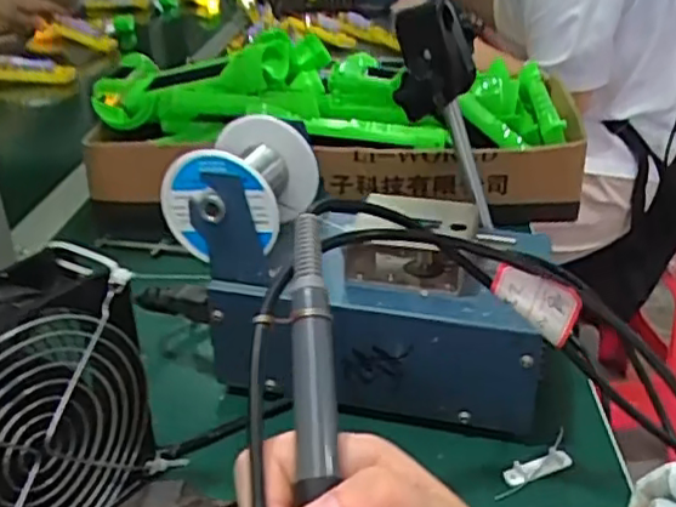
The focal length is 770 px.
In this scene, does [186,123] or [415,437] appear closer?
[415,437]

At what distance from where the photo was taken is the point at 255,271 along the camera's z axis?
40.8 centimetres

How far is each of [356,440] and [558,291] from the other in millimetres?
117

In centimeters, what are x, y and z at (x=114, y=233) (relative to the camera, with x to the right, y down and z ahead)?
(-17.9, -1.6, 62.2)

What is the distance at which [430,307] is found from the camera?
1.275ft

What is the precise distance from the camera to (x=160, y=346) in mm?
486

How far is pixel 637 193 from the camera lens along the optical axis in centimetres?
114.8

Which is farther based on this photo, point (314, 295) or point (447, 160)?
point (447, 160)

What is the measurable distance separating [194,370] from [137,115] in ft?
1.008

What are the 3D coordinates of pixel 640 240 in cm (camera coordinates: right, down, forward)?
(47.8, -2.0, 119.7)

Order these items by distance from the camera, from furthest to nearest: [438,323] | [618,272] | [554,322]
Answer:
1. [618,272]
2. [438,323]
3. [554,322]

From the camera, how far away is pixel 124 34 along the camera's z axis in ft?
5.174

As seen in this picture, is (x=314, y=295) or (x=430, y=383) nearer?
(x=314, y=295)

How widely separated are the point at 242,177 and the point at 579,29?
82.9 centimetres

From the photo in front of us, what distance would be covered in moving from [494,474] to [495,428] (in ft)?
0.093

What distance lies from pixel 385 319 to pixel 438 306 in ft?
0.093

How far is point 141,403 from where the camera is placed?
0.357 metres

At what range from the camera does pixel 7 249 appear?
573 mm

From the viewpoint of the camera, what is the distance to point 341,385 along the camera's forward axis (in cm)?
41.4

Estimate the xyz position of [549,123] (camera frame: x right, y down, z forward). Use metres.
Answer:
(0.179, -0.111, 0.644)

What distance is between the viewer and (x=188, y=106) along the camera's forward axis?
0.653 metres

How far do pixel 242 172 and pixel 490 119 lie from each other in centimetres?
32.2

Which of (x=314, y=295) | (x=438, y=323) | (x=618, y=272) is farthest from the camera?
(x=618, y=272)
